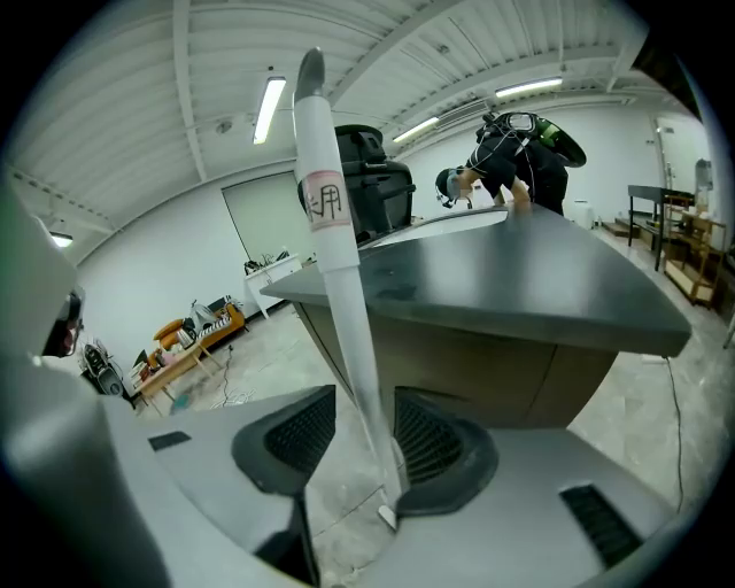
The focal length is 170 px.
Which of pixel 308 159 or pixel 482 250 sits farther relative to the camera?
pixel 482 250

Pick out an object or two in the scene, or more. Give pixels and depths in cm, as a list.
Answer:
- pale handle (345,298): 8.4 cm

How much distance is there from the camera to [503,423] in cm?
12.0

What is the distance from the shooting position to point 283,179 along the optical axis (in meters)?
2.86

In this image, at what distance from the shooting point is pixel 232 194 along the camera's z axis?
2.35m

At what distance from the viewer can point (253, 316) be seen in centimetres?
284.1

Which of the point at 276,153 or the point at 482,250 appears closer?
the point at 482,250

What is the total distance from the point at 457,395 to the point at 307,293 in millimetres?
169

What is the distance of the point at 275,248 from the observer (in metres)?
3.00

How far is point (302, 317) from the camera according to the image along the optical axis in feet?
1.20

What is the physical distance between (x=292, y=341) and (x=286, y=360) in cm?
29.9

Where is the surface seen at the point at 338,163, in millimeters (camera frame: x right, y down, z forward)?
(-15, -69, 74)

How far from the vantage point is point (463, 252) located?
12.2cm

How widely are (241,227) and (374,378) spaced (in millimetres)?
3586

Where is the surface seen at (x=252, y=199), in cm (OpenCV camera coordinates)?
(-211.0, -186.3, 258.2)

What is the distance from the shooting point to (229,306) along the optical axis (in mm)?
2145

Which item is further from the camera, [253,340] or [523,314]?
[253,340]

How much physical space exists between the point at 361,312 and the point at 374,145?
0.63 meters
